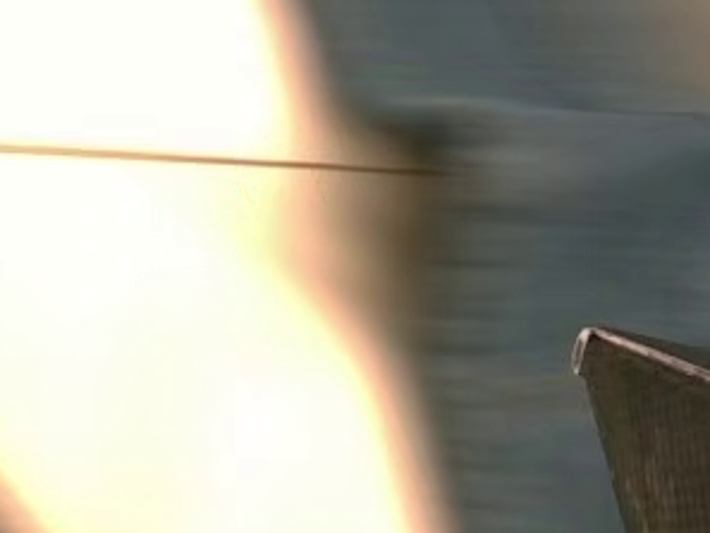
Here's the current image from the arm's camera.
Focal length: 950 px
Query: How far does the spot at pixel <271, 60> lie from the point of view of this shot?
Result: That's 23.9 cm.
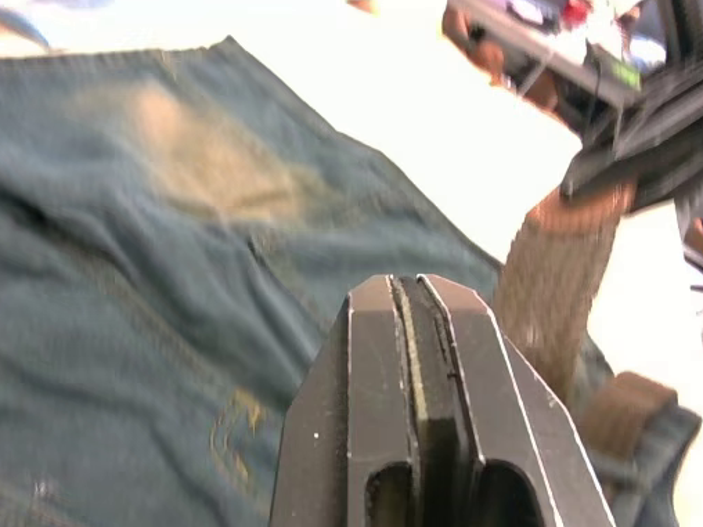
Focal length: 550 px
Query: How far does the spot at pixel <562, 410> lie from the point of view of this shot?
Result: That's 6.4 cm.
